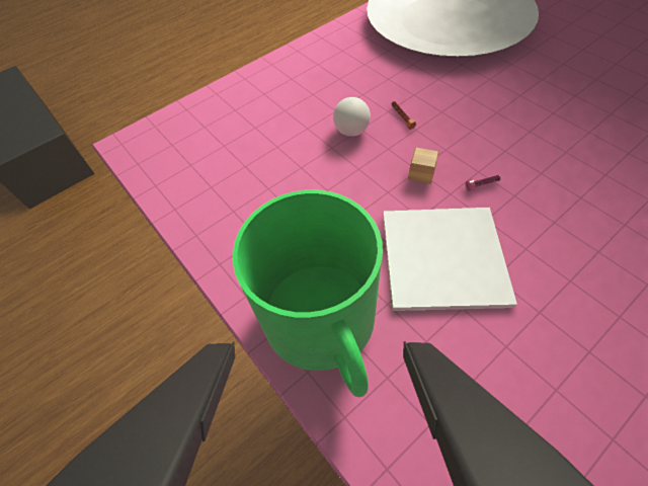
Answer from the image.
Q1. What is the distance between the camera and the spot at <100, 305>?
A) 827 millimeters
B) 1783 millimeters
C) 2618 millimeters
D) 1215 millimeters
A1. D

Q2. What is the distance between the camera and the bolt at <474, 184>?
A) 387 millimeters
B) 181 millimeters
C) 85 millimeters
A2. A

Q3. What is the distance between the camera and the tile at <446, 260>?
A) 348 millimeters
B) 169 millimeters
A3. A

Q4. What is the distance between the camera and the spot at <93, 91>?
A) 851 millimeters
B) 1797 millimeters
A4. B

